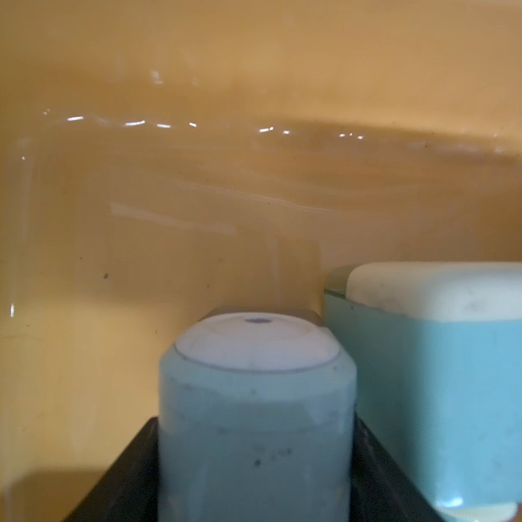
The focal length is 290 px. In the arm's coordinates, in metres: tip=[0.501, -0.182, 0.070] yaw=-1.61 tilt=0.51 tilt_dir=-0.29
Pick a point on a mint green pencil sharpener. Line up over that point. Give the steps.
Mint green pencil sharpener: at (254, 407)
Spot straight below the gripper: (250, 430)
Gap right in the picture ≈ -0.004 m
Gap up in the picture ≈ 0.021 m
Picture right, in the arm's axes = (cos(yaw), sin(yaw)) = (cos(-1.61), sin(-1.61)) = (-0.039, -0.999)
Picture up, in the arm's axes = (-sin(yaw), cos(yaw)) = (0.999, -0.039)
Move = gap right * picture right + gap up * picture up = -0.004 * (-0.039, -0.999) + 0.021 * (0.999, -0.039) = (0.021, 0.003) m
Goal = tip + move = (0.501, -0.182) + (0.021, 0.003) = (0.522, -0.179) m
Length of the move = sqrt(0.021^2 + 0.003^2) = 0.021 m
Lined up to begin with (within 0.02 m)? 0.021 >= 0.02, so no
